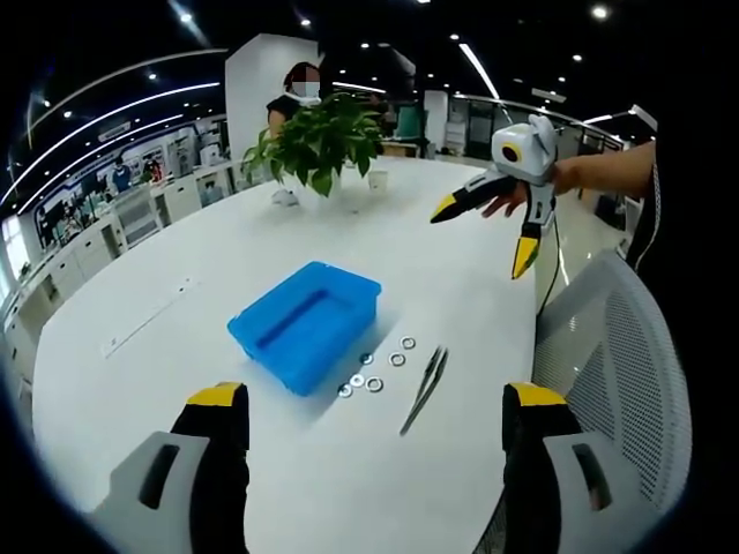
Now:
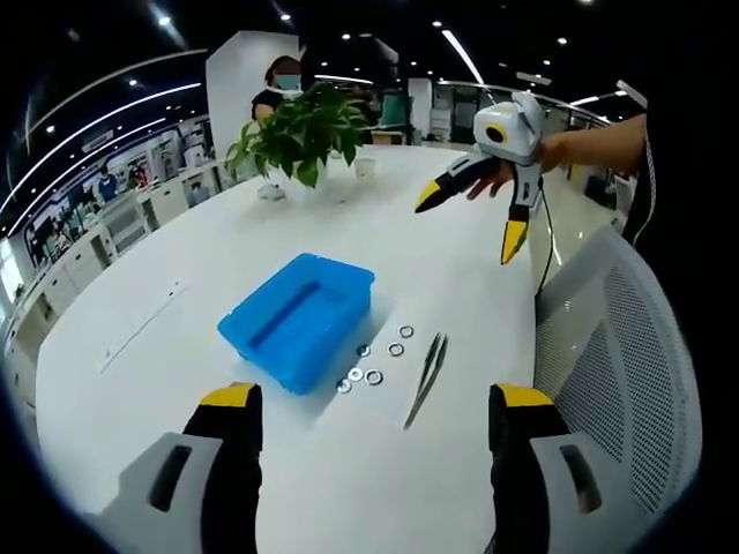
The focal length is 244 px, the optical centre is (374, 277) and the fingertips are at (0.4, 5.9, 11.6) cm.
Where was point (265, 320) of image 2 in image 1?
[273, 322]
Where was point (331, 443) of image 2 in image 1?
[330, 445]
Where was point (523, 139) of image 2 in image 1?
[537, 159]
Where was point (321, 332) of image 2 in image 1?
[327, 338]
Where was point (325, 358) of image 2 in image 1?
[329, 363]
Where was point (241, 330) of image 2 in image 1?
[250, 330]
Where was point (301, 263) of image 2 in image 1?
[311, 271]
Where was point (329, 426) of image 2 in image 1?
[329, 429]
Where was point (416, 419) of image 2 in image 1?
[413, 427]
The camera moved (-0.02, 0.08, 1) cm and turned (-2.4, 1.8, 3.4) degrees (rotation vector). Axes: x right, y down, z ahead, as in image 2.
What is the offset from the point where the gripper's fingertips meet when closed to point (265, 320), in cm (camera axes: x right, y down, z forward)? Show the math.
Match in image 1: (273, 322)
Lens distortion: small
With the camera's turn undone = (273, 322) rotated by (2.4, -1.8, -3.4) degrees = (267, 318)
Shift in x = 267 - 265 = 2 px, too small to triangulate
Estimated depth ≈ 29.4 cm
Right of the camera ≈ -14.4 cm
Down from the camera ≈ 5.6 cm
From the fingertips = (right, down, depth) - fingertips = (-14.4, 5.6, 29.4) - (0.4, 5.9, 11.6) = (-14.8, -0.3, 17.8) cm
Is that point where the fingertips would close? no
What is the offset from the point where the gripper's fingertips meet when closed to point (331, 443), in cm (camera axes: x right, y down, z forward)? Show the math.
Match in image 1: (330, 445)
Lens distortion: too large to triangulate
Estimated depth ≈ 18.4 cm
Right of the camera ≈ -3.9 cm
Down from the camera ≈ 15.2 cm
From the fingertips = (right, down, depth) - fingertips = (-3.9, 15.2, 18.4) - (0.4, 5.9, 11.6) = (-4.3, 9.3, 6.8) cm
Is that point where the fingertips would close? no
